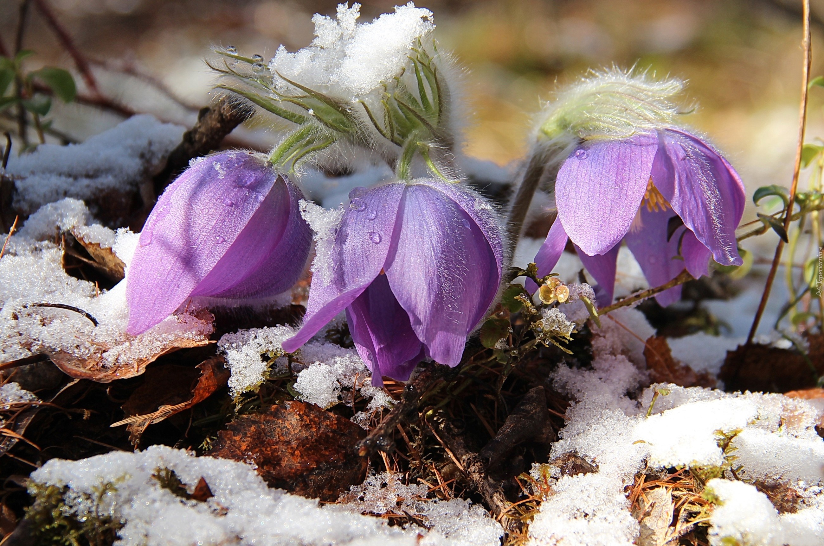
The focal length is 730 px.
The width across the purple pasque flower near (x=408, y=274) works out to 0.046 m.
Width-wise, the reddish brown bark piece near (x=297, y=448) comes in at 0.018 m.
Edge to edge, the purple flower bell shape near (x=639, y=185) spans 0.045 m.
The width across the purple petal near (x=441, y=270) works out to 0.021 m.
